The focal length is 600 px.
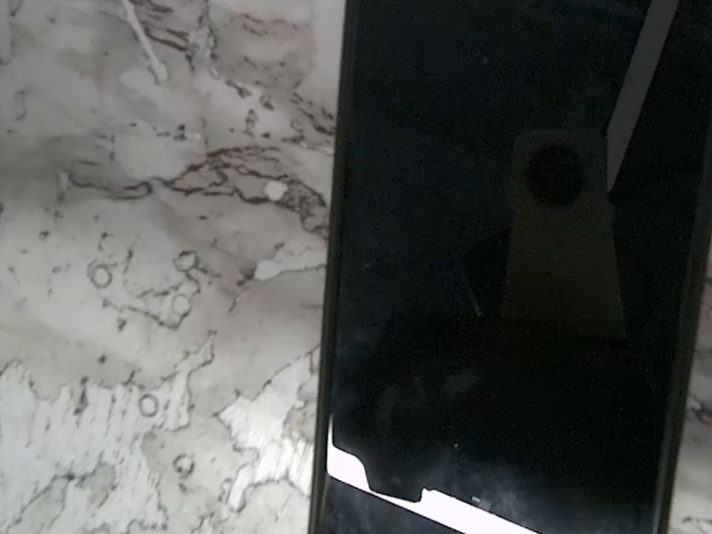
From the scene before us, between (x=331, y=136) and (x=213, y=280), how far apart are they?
0.137 feet

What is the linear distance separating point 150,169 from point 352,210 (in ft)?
0.165

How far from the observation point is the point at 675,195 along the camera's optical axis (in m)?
0.107

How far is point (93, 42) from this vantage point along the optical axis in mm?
146

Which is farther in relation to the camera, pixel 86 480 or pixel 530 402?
pixel 86 480

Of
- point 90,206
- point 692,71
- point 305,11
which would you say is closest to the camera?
point 692,71

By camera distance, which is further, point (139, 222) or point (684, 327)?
point (139, 222)

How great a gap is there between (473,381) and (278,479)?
54 millimetres

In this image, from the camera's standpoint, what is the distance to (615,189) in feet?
0.361

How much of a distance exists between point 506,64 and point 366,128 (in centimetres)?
3.1

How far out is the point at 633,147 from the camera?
10.8cm

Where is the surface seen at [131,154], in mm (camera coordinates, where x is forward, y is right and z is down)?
(147, -50, -24)

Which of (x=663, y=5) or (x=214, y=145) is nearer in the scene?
(x=663, y=5)

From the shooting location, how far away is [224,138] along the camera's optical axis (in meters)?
0.140

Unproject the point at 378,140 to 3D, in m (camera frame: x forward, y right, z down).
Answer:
(0.124, 0.005, -0.025)

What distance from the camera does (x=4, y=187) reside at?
15.8cm

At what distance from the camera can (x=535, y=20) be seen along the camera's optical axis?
0.111m

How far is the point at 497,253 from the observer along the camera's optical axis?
119mm

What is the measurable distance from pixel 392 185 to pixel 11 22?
97mm

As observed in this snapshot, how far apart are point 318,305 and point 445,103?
2.00 inches

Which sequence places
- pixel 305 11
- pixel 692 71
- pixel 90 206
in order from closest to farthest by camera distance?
pixel 692 71 < pixel 305 11 < pixel 90 206

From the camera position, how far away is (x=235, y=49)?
136mm

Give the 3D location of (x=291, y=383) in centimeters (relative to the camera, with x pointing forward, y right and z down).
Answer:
(14.2, -1.3, 2.5)
